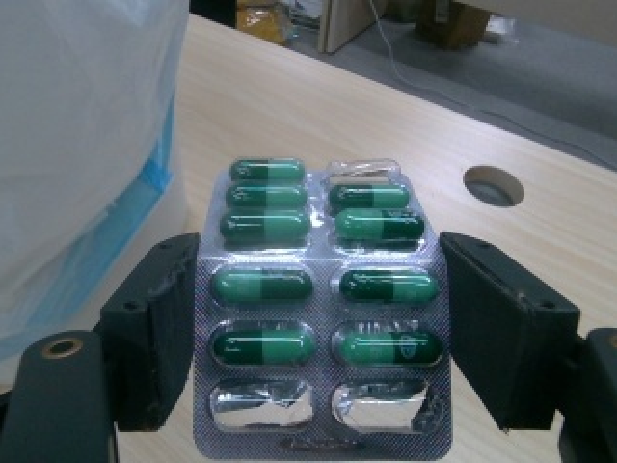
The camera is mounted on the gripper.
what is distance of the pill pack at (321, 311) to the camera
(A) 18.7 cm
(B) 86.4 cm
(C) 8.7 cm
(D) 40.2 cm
C
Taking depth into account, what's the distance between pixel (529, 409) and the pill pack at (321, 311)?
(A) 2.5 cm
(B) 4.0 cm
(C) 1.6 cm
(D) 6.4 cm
B
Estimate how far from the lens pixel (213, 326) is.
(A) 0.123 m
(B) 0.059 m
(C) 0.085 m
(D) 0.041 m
C
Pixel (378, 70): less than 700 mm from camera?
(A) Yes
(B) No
B
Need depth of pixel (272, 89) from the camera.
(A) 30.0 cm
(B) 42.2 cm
B
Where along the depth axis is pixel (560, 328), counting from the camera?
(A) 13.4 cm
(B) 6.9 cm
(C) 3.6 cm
B
